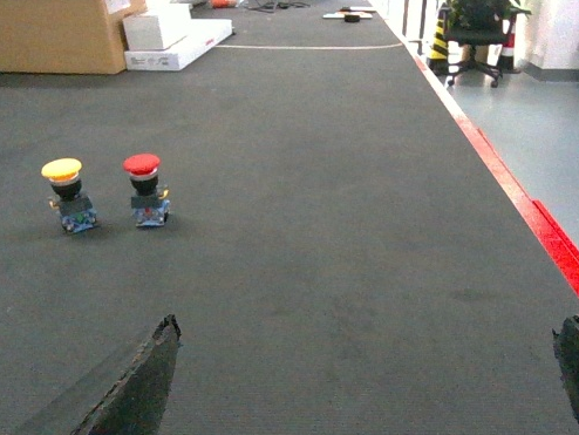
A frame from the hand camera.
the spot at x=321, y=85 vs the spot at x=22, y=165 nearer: the spot at x=22, y=165
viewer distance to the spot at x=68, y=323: 42.6 centimetres
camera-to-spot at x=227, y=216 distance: 57.9 centimetres
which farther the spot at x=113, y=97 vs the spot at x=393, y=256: the spot at x=113, y=97
